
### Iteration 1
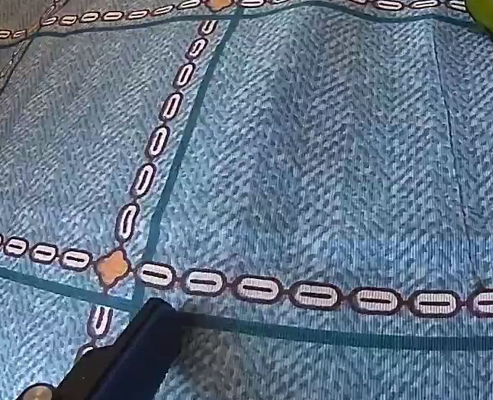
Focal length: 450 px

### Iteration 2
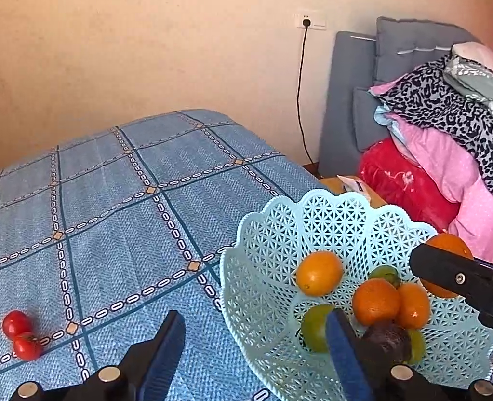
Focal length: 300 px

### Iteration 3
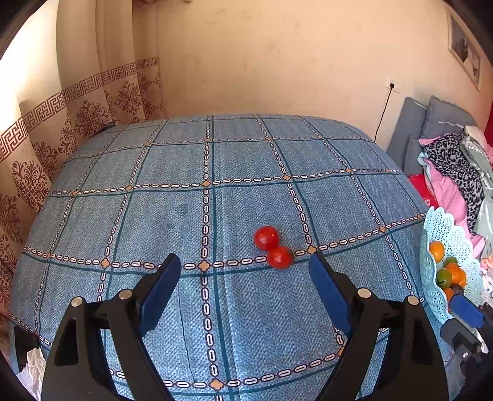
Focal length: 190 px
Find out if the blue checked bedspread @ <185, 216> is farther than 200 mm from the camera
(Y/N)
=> Y
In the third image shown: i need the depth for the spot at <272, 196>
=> ~273 mm
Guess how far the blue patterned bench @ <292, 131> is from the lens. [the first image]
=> ~146 mm
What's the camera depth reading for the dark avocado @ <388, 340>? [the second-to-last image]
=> ~167 mm
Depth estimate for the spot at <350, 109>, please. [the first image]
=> ~148 mm
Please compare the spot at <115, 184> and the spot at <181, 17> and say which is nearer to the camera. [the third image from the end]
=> the spot at <115, 184>
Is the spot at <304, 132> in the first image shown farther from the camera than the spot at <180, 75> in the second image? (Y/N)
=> N
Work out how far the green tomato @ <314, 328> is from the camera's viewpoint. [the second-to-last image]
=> ~191 mm
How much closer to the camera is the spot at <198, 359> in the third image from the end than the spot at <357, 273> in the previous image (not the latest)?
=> 145 mm
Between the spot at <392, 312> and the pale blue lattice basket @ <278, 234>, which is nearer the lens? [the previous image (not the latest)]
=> the spot at <392, 312>
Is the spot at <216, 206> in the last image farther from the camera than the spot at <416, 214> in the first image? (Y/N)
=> Y
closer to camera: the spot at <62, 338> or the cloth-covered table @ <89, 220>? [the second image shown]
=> the spot at <62, 338>
